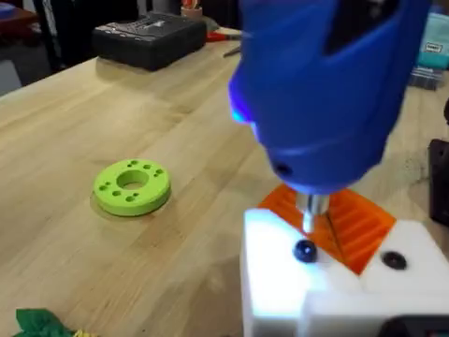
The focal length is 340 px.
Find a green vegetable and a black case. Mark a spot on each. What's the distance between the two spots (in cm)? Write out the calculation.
Green vegetable: pixel (40, 322), depth: about 26.0 cm
Black case: pixel (150, 40), depth: about 69.9 cm
Offset across the image: about 38.4 cm
Depth offset = 69.9 - 26.0 = 43.9 cm
Distance = sqrt(offset across the image^2 + depth offset^2) = sqrt(38.4^2 + 43.9^2) = 58.3 cm
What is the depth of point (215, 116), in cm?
58.4
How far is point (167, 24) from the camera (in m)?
0.797
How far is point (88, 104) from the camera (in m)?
0.592
